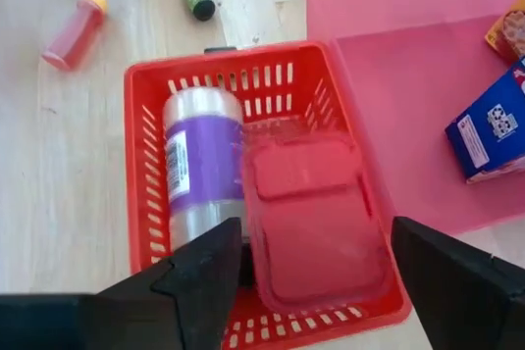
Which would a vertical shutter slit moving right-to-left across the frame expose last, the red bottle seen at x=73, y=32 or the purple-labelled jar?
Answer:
the red bottle
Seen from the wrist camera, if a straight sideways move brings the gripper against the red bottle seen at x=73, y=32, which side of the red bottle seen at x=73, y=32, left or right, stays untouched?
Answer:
left
